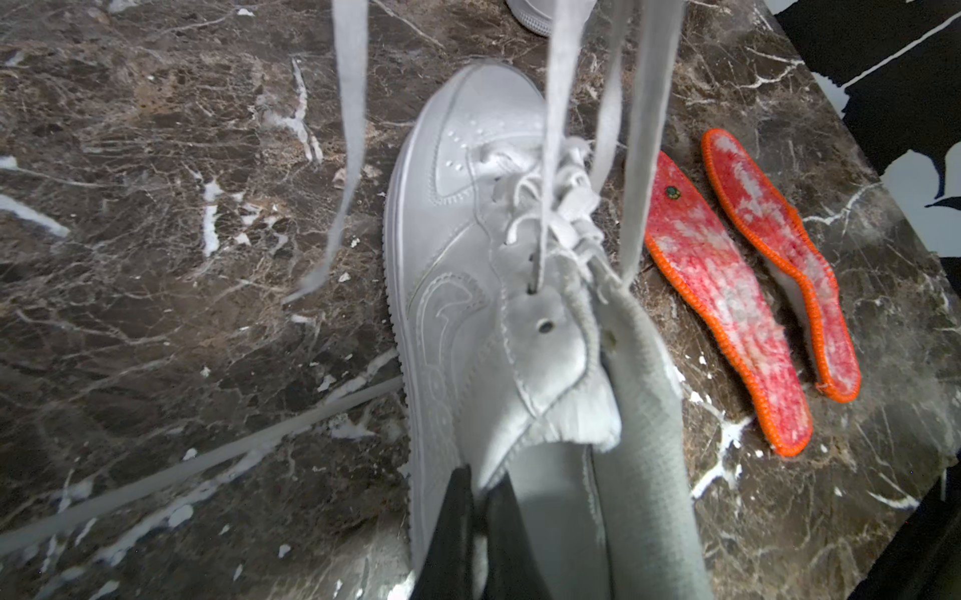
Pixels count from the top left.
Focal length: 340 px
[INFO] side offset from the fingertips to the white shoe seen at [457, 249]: 6 millimeters to the left.
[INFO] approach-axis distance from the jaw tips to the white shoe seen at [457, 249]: 69 millimeters.
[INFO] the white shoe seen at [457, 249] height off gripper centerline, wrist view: 40 millimeters up.
